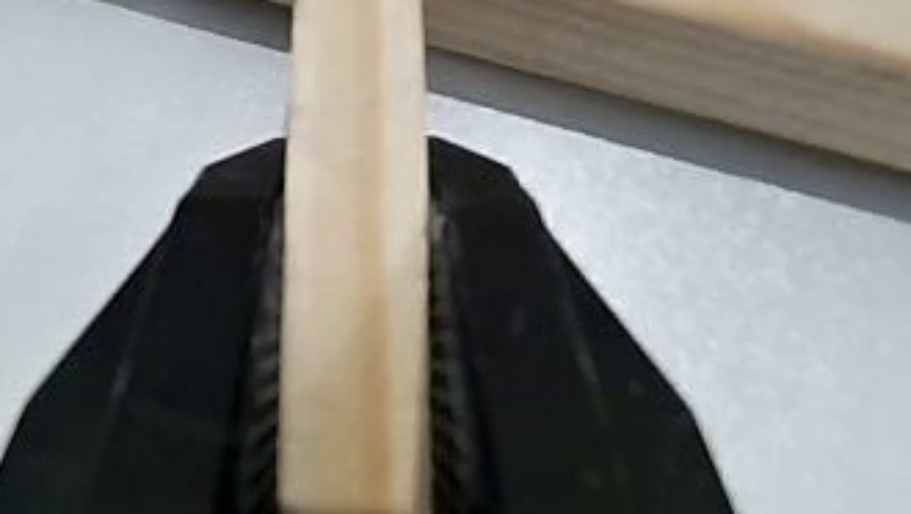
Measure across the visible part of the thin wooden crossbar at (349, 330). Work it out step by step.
Real size ≈ 1.2 cm
Edge pixels: (280, 330), (426, 330)
Size in the image = 426 − 280 = 146 px
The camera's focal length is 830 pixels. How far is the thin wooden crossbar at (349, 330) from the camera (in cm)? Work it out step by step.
Depth = focal length × real size / size in the image = 830 × 1.2 / 146 = 6.8 cm
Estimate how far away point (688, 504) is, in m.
0.06
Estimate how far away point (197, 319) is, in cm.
6.3
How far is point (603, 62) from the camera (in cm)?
9.5
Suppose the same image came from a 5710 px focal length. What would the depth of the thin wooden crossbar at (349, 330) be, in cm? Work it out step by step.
Depth = focal length × real size / size in the image = 5710 × 1.2 / 146 = 46.9 cm
